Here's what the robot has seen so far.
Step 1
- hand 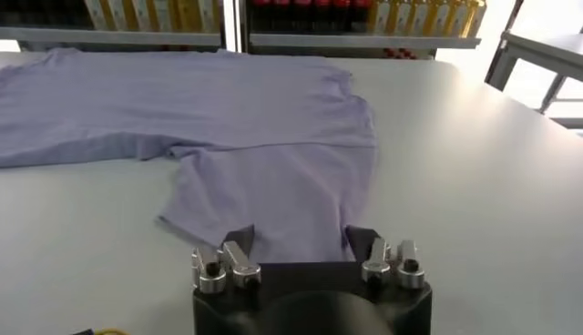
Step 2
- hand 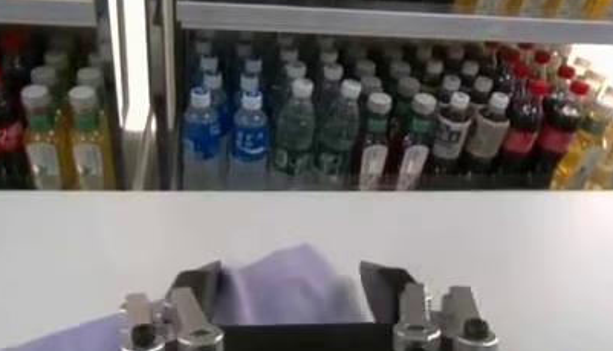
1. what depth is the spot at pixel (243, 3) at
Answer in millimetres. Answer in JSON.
{"answer_mm": 720}
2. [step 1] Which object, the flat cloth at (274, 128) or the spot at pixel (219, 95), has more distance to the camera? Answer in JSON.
{"answer": "spot at pixel (219, 95)"}
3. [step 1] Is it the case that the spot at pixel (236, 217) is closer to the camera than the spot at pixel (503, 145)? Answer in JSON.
{"answer": true}
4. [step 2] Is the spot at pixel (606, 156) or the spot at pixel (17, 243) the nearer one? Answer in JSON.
{"answer": "spot at pixel (17, 243)"}
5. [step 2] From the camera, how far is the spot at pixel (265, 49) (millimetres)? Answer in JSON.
{"answer_mm": 968}
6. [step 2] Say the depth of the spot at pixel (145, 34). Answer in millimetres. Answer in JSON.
{"answer_mm": 622}
